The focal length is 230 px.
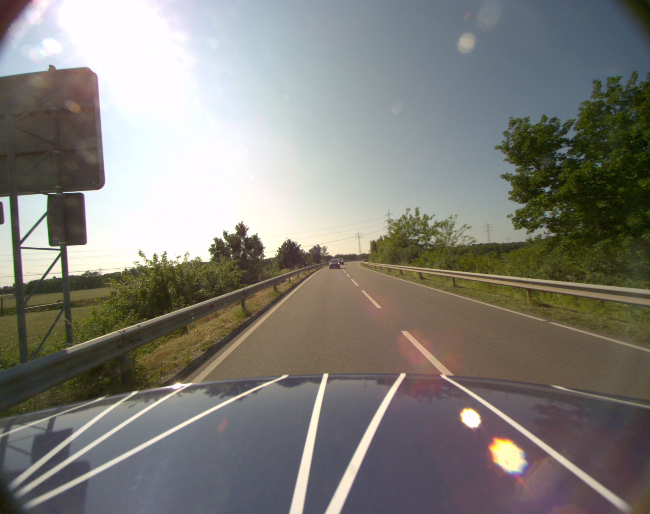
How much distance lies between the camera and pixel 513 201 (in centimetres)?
975

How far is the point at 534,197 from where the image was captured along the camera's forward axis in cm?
899

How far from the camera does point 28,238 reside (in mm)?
2914

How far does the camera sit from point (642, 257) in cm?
666

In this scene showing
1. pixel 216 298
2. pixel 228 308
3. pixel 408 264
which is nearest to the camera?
pixel 228 308

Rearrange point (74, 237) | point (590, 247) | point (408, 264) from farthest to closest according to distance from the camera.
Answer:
1. point (408, 264)
2. point (590, 247)
3. point (74, 237)

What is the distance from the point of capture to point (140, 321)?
7.98 meters

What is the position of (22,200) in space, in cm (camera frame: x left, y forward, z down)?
(430, 323, -83)

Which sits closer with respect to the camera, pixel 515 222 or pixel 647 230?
pixel 647 230

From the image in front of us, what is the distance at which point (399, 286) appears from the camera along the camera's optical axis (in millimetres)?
12508

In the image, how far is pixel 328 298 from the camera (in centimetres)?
948

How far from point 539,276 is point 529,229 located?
88.3 inches

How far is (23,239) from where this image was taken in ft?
9.33

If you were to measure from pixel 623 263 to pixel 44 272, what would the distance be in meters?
13.7

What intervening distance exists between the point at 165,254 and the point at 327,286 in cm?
813

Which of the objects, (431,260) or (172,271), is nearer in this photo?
(172,271)

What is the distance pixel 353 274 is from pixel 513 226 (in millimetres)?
13609

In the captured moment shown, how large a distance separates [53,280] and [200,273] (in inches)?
365

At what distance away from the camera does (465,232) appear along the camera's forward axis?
1838 cm

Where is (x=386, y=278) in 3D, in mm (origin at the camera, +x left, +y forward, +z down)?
(-4618, 17449, 1466)

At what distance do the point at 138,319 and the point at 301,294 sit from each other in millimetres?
6238

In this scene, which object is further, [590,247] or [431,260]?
[431,260]

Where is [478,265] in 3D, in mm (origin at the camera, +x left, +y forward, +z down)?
(-9330, 13997, 349)
